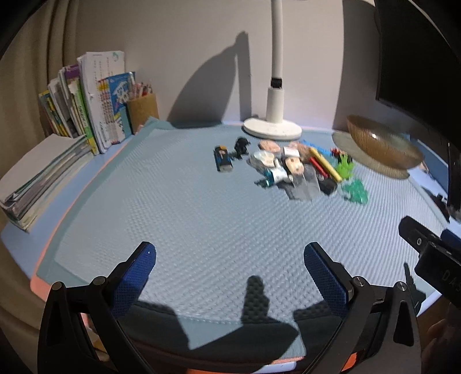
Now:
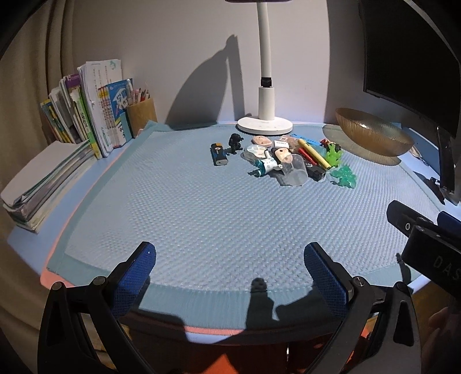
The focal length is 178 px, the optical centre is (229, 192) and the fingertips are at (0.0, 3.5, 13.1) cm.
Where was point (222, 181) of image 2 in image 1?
[226, 190]
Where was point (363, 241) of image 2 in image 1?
[373, 265]
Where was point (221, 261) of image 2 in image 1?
[223, 286]
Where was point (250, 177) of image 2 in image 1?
[257, 187]
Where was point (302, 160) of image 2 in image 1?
[314, 172]
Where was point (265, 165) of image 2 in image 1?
[274, 175]
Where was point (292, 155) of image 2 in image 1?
[304, 166]
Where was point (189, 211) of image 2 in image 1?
[189, 224]
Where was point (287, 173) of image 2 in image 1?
[297, 185]
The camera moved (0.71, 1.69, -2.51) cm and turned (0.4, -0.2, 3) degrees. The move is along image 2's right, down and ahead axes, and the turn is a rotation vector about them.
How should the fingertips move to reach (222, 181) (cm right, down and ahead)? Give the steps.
Match in image 1: (226, 190)
Lens distortion: too large to triangulate
Estimated depth ~ 27.5 cm
Right of the camera = (x - centre x) * depth / focal length = (222 - 229) * 27.5 / 178 = -1.1 cm
Down from the camera = (y - centre y) * depth / focal length = (181 - 192) * 27.5 / 178 = -1.7 cm
Offset = (right, down, depth) - fingertips = (-1.1, -1.7, 27.5) - (0.0, 3.5, 13.1) = (-1.1, -5.2, 14.4) cm
Between the fingers? no
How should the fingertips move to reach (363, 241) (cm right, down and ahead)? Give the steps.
Match in image 1: (373, 265)
Lens distortion: too large to triangulate
Estimated depth ~ 16.6 cm
Right of the camera ~ 16.5 cm
Down from the camera ~ 6.0 cm
Offset = (right, down, depth) - fingertips = (16.5, 6.0, 16.6) - (0.0, 3.5, 13.1) = (16.5, 2.5, 3.5) cm
Between the fingers? no
